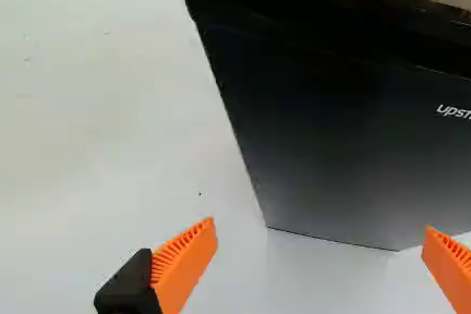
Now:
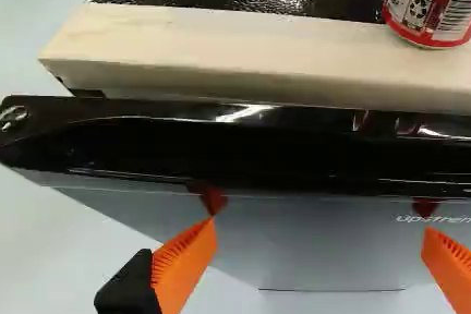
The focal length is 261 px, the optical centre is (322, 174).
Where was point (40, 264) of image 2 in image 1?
[72, 169]
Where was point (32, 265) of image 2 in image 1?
[63, 168]
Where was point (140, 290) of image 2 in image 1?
on the gripper
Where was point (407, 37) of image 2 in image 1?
out of view
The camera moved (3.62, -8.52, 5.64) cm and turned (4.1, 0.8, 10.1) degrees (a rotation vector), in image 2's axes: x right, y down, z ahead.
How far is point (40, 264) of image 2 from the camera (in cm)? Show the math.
Same point in image 1: (72, 169)
Lens distortion: too large to triangulate
Estimated depth ~ 77.2 cm
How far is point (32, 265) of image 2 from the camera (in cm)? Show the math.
Same point in image 1: (63, 168)
Lens distortion: too large to triangulate
Estimated depth ~ 76.7 cm
